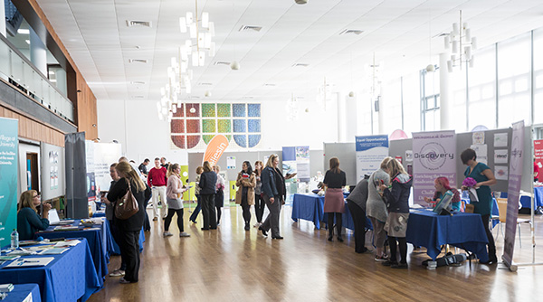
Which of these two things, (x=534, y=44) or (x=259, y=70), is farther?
(x=259, y=70)

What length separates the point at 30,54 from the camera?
9688mm

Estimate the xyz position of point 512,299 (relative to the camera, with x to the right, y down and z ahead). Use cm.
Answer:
(224, 138, 441)

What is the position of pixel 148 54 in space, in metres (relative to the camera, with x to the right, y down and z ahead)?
(-2.85, -2.24, 11.03)

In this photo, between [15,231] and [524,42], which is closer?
[15,231]

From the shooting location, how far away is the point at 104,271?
5238 mm

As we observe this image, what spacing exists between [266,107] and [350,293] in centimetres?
1627

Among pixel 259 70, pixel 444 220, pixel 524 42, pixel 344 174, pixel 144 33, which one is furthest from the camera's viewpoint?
pixel 259 70

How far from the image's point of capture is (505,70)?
11398 millimetres

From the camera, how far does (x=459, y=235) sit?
226 inches

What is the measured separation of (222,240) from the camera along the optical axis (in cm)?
826

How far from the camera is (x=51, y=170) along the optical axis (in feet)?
26.1

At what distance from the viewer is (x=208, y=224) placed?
948cm

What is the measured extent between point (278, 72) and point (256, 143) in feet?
22.5

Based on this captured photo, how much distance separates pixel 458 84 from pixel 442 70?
48.8 inches

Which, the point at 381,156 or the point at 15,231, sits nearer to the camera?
the point at 15,231

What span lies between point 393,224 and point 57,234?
3793 mm

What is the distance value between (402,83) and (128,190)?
13012 mm

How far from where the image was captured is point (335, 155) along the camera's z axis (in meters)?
9.34

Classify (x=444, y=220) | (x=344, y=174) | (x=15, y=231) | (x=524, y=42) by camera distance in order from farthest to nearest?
(x=524, y=42) → (x=344, y=174) → (x=444, y=220) → (x=15, y=231)

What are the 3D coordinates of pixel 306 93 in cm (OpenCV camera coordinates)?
(137, -226, 1869)

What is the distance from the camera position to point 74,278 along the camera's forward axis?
4.04 metres

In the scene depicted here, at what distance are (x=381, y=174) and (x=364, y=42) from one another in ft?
17.6
